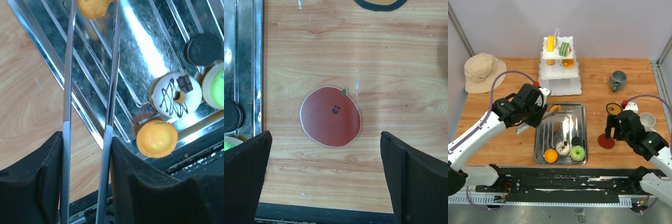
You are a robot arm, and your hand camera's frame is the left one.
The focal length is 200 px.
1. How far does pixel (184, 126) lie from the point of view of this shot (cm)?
34.4 centimeters
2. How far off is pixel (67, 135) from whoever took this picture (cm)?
13.1 centimeters
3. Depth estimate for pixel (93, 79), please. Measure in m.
0.310 meters
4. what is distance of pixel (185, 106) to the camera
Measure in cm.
30.1 centimeters
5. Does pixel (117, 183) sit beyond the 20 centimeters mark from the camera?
no
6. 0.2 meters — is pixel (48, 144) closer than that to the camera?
yes
